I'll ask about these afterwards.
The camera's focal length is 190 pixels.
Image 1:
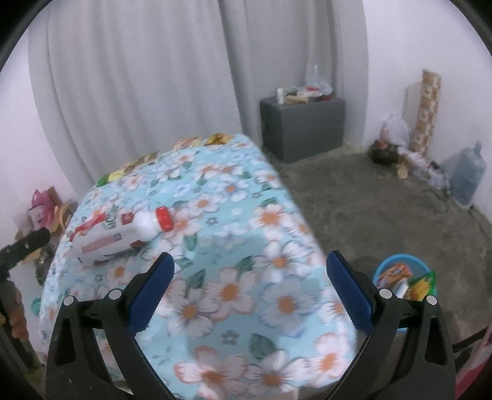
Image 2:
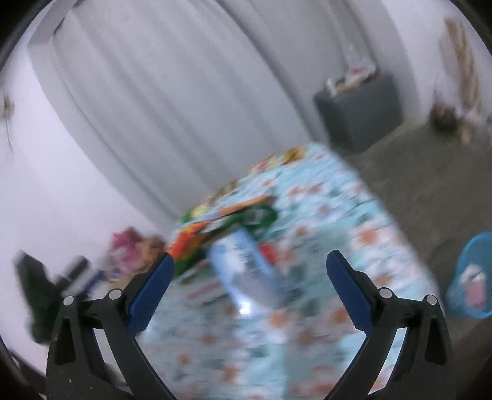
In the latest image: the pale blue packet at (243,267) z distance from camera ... 28 cm
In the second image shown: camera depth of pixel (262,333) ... 24 cm
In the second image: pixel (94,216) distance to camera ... 108 cm
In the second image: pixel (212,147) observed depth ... 125 cm
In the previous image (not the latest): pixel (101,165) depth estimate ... 101 cm
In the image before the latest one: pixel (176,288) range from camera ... 17 cm
